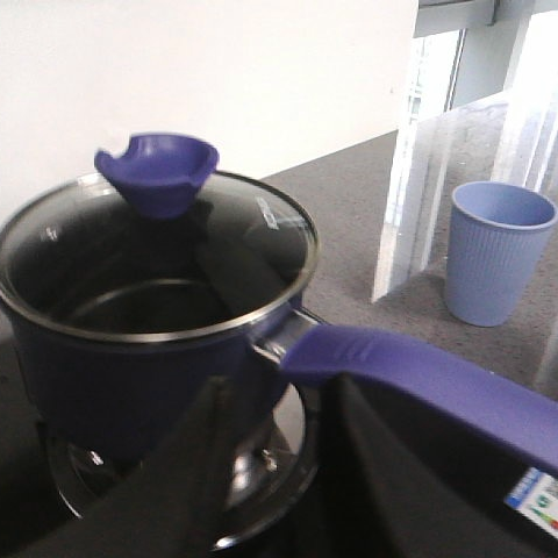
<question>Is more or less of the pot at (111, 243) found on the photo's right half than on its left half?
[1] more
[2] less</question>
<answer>2</answer>
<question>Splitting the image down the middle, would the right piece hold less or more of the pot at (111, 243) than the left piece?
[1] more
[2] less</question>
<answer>2</answer>
